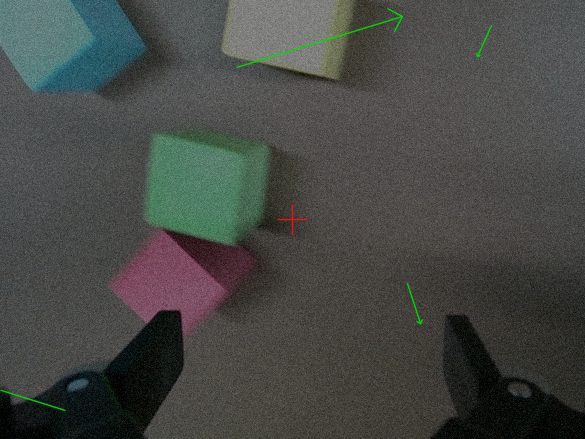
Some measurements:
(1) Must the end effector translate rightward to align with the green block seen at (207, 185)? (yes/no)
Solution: no
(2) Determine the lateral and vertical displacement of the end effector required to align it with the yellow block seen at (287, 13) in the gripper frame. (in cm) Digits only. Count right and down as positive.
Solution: [-2.1, -14.2]
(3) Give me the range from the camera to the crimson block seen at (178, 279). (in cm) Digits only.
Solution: 29.2
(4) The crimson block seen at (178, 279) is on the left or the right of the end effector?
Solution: left
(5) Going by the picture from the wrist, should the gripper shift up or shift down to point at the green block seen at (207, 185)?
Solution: up
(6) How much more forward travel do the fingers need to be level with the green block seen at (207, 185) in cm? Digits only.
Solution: 11.7
